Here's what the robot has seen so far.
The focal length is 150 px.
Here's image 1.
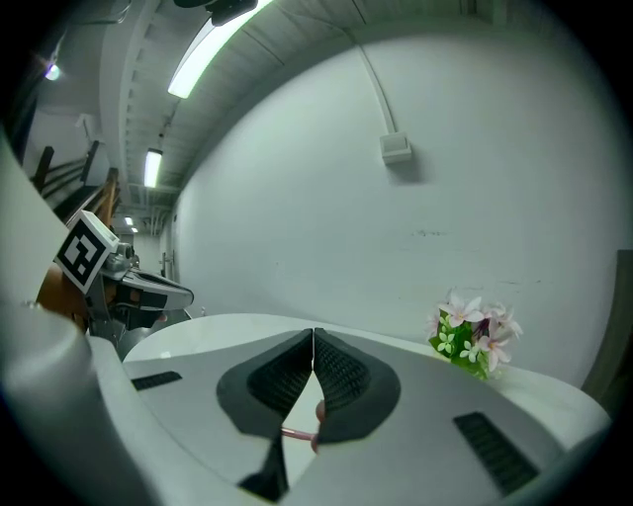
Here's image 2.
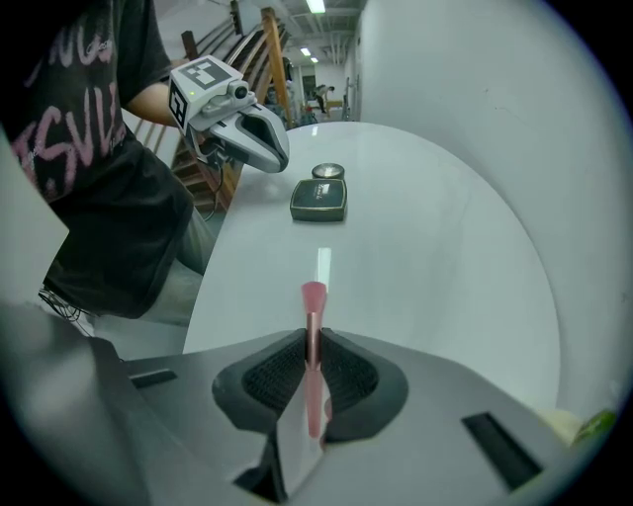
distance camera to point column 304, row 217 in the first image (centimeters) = 58.0
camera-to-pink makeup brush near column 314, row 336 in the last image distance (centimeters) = 11.1
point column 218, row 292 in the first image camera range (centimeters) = 104.6
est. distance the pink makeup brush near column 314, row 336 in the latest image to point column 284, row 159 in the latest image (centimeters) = 19.3
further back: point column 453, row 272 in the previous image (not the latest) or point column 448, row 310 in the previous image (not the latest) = point column 453, row 272 in the previous image (not the latest)
